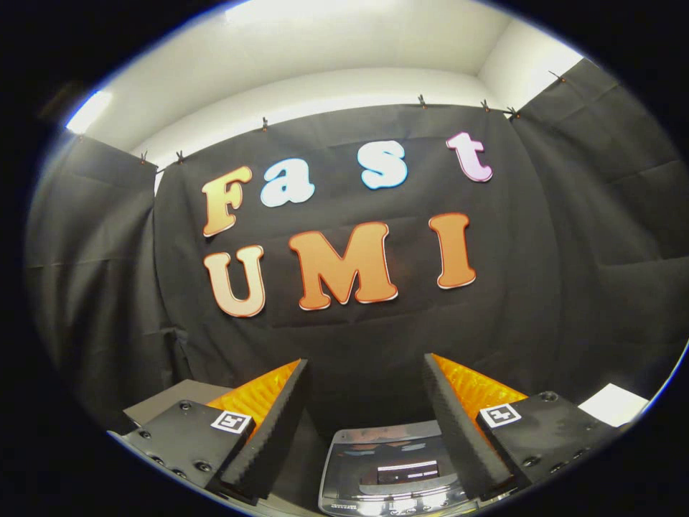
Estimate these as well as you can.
the black cloth wall located at (545,273) z distance from camera: 73 cm
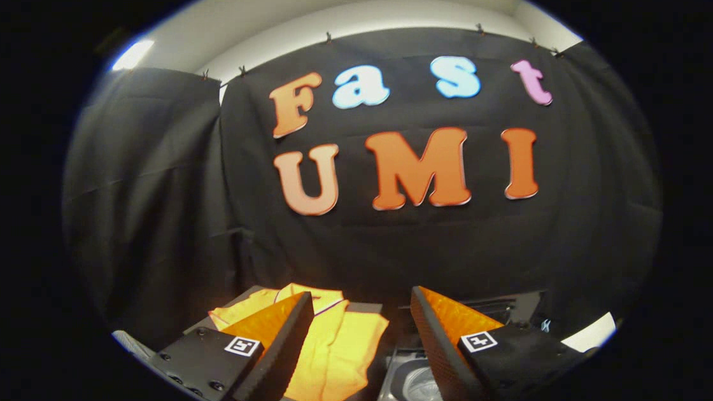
the yellow-orange garment located at (331,347) z distance from camera: 33 cm
